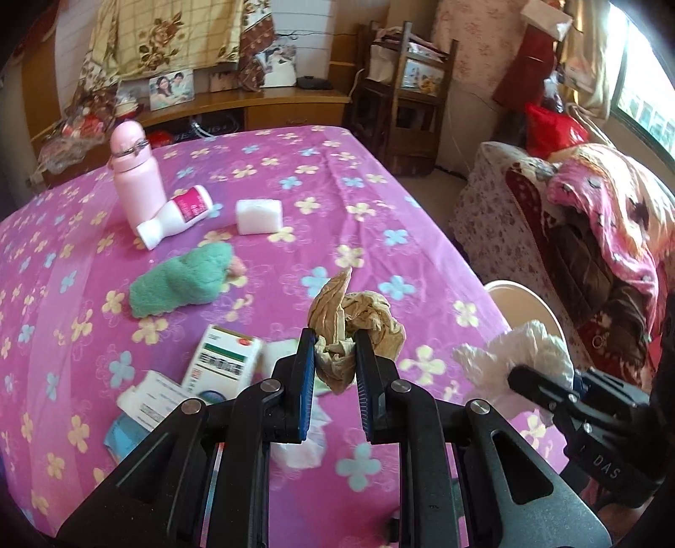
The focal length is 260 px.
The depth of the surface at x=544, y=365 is 4.7 in.
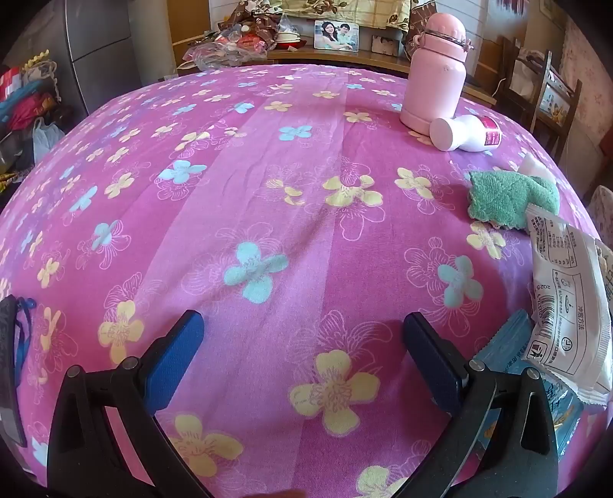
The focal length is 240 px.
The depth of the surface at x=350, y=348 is 4.2 in.
